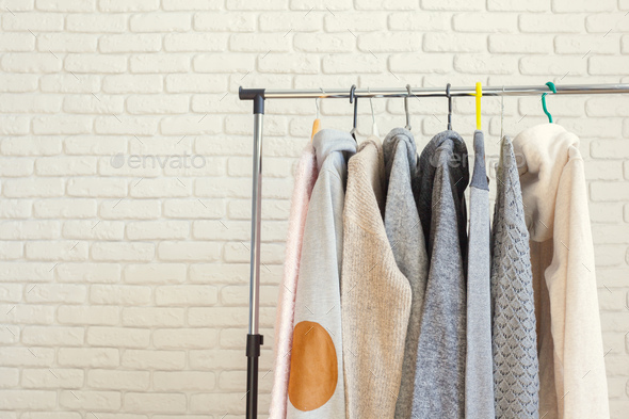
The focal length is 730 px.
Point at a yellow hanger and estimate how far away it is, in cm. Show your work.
Location: (479, 103)
Edge pixels: (479, 82), (479, 130)
Span in the image = 130 - 82 = 48 px
Actual span ≈ 7.3 cm
Distance = focal length × actual span / span in the image = 730 × 7.3 / 48 = 111.0 cm
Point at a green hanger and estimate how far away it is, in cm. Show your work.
Location: (544, 100)
Edge pixels: (548, 121), (549, 81)
Span in the image = √((549 - 548)² + (121 - 81)²) = 40 px
Actual span ≈ 6.0 cm
Distance = focal length × actual span / span in the image = 730 × 6.0 / 40 = 109.5 cm
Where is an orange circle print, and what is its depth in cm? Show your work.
Location: (311, 367)
Edge pixels: (310, 409), (313, 322)
Span in the image = √((313 - 310)² + (409 - 322)²) = 87 px
Actual span ≈ 11.9 cm
Distance = focal length × actual span / span in the image = 730 × 11.9 / 87 = 99.9 cm
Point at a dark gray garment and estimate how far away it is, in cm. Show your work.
Location: (444, 278)
Edge pixels: (439, 417), (446, 131)
Span in the image = √((446 - 439)² + (417 - 131)²) = 286 px
Actual span ≈ 38.6 cm
Distance = focal length × actual span / span in the image = 730 × 38.6 / 286 = 98.5 cm
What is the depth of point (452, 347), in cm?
97.3
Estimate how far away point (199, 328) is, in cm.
166.0
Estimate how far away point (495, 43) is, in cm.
167.0
